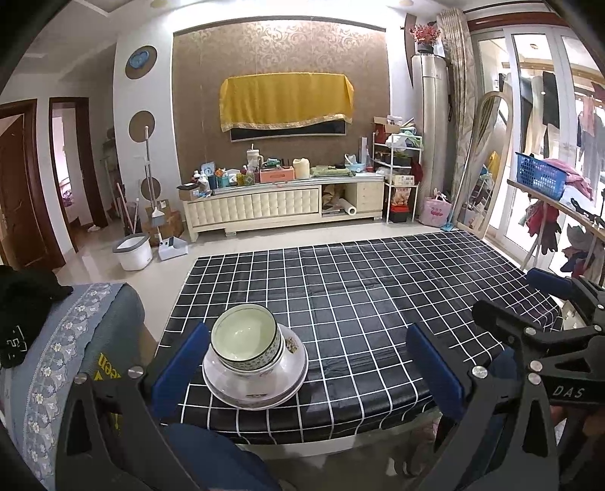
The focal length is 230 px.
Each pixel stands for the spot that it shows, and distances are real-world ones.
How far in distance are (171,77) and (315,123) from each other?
1443mm

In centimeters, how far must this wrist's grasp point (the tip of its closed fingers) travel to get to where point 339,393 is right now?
29.1

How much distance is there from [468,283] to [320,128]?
5.820ft

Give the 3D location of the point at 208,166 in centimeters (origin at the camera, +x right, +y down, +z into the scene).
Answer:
(-85.8, -76.4, 182.1)

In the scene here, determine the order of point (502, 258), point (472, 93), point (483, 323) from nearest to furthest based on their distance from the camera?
point (483, 323) → point (502, 258) → point (472, 93)

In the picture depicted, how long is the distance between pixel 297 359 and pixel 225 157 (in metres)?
1.956

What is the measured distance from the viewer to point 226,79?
1.464 meters

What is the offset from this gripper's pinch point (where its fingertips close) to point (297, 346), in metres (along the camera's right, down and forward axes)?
(-0.016, 0.128, 0.252)

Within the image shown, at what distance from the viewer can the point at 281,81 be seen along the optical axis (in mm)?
1558

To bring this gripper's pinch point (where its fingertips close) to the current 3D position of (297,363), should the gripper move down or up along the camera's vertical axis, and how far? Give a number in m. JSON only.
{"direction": "down", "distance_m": 0.148}

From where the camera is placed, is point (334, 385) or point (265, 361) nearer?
point (265, 361)

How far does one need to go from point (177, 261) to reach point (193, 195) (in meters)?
0.520

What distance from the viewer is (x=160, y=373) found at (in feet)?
0.234

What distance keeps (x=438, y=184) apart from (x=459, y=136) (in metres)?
0.547

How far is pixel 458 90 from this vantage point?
1.392 meters

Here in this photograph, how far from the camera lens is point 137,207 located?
67.75 inches

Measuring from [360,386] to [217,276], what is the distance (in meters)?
0.492

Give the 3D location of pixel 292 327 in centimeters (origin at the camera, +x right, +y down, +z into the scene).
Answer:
(-2.8, 15.8, 47.8)

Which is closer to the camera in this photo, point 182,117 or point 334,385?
point 334,385

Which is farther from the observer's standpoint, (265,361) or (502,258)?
(502,258)

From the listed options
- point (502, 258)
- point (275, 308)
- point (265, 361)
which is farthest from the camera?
point (502, 258)

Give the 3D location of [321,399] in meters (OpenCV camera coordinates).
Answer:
(0.025, 0.240, 0.327)

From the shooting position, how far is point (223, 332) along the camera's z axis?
33.1cm

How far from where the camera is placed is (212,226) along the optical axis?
70.77 inches

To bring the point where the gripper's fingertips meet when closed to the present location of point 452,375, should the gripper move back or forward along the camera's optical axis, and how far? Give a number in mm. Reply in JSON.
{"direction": "back", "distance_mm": 63}

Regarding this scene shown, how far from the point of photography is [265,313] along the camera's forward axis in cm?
33.9

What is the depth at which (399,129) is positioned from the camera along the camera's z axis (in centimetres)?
173.9
